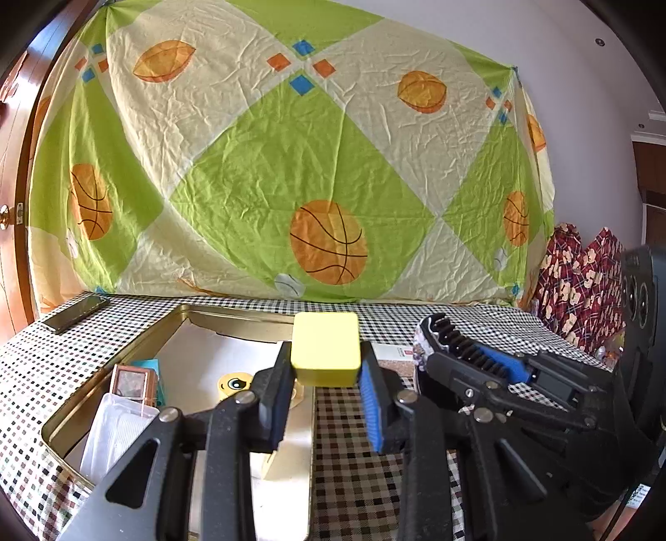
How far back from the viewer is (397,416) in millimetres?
72

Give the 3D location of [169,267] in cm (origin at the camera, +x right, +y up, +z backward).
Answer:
(-30.3, 3.3, -42.6)

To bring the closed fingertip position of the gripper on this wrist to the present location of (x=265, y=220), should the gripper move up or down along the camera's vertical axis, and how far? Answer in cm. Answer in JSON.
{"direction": "up", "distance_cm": 14.8}

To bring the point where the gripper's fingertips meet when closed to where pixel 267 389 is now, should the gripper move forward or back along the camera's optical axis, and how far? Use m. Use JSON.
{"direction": "back", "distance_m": 0.049}

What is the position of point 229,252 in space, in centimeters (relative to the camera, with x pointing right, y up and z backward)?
(-17.9, 6.0, -44.5)

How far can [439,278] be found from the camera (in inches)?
21.45

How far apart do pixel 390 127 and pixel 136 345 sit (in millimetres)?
544

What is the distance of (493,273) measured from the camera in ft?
1.891

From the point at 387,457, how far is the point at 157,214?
0.513m

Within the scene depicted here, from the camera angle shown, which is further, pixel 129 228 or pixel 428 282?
pixel 428 282

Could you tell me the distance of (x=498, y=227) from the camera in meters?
0.545

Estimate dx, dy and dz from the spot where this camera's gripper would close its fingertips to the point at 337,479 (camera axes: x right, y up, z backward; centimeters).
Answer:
(0.9, -11.5, -2.2)

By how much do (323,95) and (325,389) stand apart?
484 millimetres

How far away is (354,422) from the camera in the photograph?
8.63 inches

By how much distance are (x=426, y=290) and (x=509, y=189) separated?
38.5cm

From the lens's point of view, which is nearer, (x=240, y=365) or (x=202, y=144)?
(x=240, y=365)

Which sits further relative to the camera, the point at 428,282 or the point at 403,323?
the point at 428,282

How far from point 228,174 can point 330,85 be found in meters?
0.260

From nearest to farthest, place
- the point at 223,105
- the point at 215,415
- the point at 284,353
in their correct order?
the point at 215,415, the point at 284,353, the point at 223,105

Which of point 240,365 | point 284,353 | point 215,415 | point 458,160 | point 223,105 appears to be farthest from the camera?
point 458,160

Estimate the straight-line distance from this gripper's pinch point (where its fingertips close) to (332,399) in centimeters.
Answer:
14.8

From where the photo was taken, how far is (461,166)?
0.479 meters

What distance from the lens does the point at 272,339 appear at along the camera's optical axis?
33.5cm

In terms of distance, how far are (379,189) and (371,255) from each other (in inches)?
5.11

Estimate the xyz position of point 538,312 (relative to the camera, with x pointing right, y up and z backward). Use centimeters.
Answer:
(71.9, -9.5, -63.4)

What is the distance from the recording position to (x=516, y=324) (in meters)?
0.486

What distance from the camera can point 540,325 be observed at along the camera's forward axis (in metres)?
0.494
